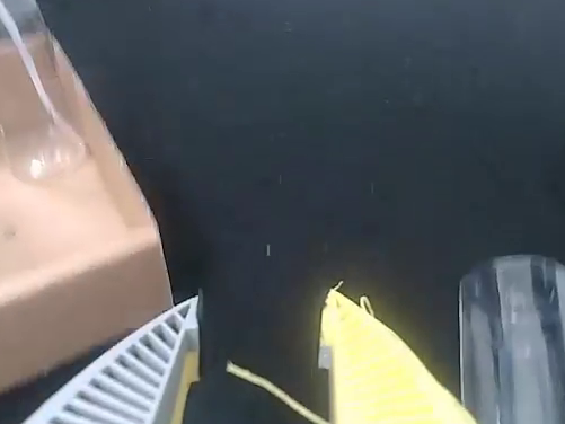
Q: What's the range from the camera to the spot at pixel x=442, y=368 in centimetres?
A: Looks like 22.0 cm.
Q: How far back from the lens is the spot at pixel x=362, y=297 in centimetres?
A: 24.8 cm.
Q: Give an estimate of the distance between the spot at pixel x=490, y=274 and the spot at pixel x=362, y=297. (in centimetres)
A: ~6.4 cm
